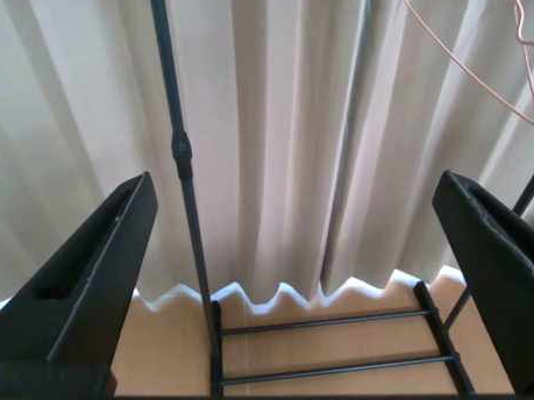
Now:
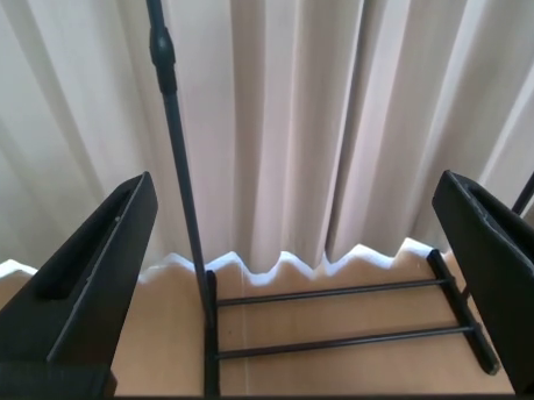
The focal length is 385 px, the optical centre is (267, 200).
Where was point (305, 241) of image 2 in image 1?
[302, 271]
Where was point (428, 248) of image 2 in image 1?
[415, 279]
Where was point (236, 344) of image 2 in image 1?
[239, 371]
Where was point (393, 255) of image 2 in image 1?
[383, 287]
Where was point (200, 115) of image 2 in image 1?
[209, 175]
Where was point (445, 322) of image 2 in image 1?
[428, 351]
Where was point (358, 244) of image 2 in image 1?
[351, 277]
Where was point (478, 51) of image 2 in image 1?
[454, 121]
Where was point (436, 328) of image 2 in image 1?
[420, 357]
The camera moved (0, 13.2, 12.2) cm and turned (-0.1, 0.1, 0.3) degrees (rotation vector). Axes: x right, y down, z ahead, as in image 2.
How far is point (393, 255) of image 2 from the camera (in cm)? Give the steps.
In image 1: (383, 287)
Lens distortion: small
Without the rotation = (383, 287) rotated by (0.1, -0.1, -0.3) degrees = (383, 286)
Parallax in y = 286 - 255 = 31 px
Pixels from centre = 286 - 200 = 86 px
Depth = (focal length * move down - pixels from centre * move ahead) / parallax = (385 * 13.2 - 86 * 12.2) / 31 = (5082 - 1049.2) / 31 = 4032.8 / 31 = 130.1 cm
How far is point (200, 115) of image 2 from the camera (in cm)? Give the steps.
In image 1: (209, 175)
Lens distortion: small
Without the rotation = (209, 175) rotated by (0.1, -0.1, -0.3) degrees = (208, 175)
Parallax in y = 175 - 115 = 60 px
Pixels from centre = 175 - 200 = -25 px
Depth = (focal length * move down - pixels from centre * move ahead) / parallax = (385 * 13.2 - (-25) * 12.2) / 60 = (5082 - (-305)) / 60 = 5387 / 60 = 89.8 cm
